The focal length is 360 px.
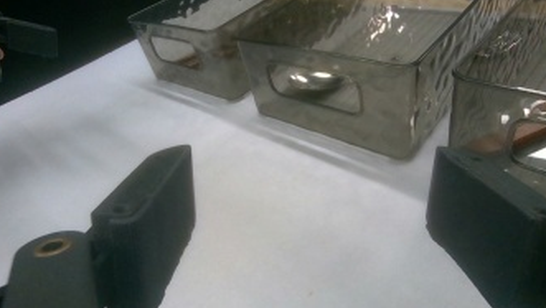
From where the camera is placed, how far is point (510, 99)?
0.169 meters

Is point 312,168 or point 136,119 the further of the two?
point 136,119

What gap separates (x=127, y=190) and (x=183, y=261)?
0.551ft

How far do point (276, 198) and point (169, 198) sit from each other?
0.177 meters

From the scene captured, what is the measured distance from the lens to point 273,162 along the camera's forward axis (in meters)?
0.280

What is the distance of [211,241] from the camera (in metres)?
0.236

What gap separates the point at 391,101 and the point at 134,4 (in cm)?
59.2

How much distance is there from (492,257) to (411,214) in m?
0.150

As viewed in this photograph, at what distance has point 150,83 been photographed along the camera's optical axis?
43.2cm

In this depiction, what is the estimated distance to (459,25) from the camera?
23.0cm

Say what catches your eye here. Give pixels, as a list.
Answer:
- spoon [309, 79]

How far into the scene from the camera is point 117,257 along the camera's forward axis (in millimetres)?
65

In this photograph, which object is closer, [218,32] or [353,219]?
[353,219]

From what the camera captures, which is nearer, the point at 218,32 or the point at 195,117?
the point at 218,32

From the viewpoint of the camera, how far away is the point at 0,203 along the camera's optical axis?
316mm

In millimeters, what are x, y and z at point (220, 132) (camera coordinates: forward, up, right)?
(326, 20, -48)

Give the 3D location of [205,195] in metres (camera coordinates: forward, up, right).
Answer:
(0.269, -0.031, -0.050)

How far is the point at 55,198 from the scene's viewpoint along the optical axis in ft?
0.999
